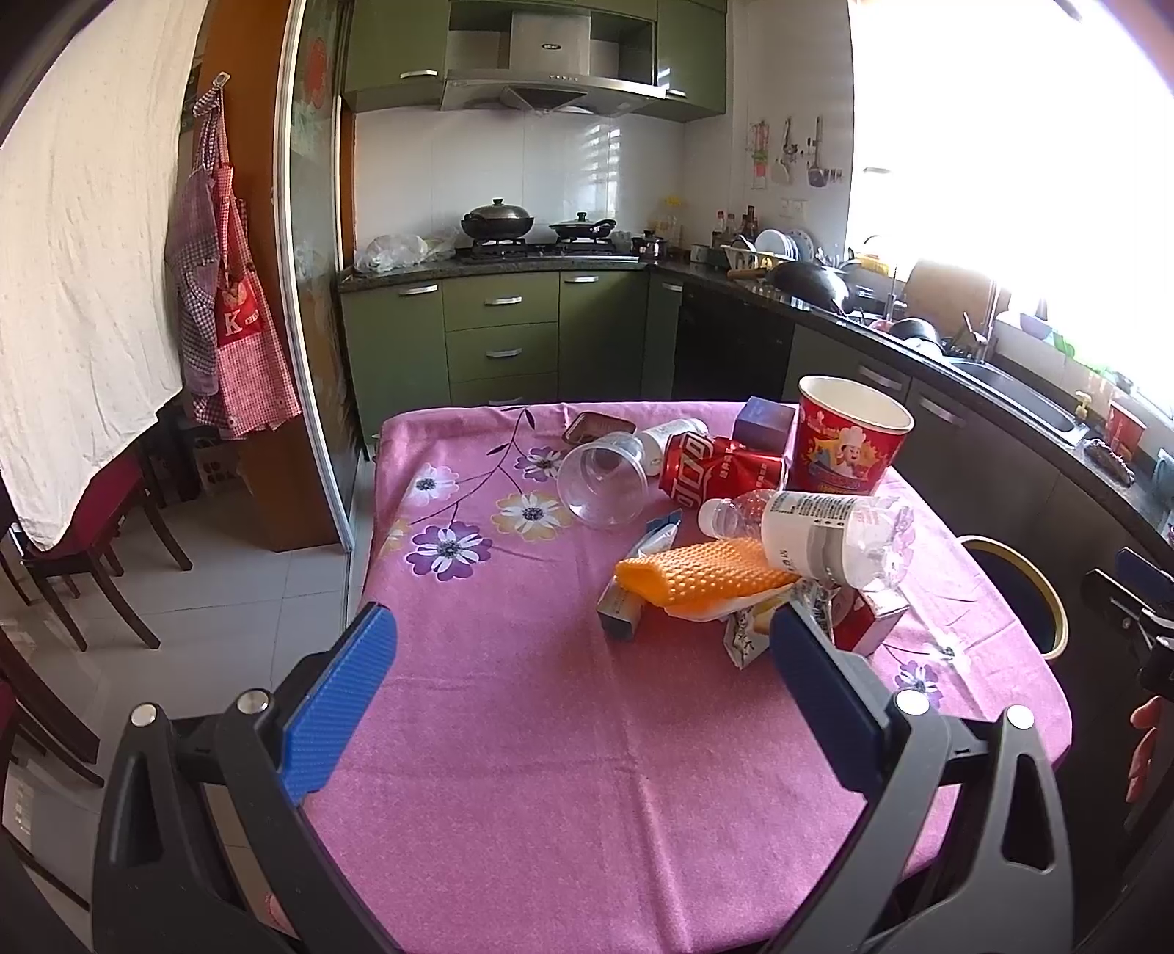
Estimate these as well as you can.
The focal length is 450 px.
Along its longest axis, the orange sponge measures 96 millimeters.
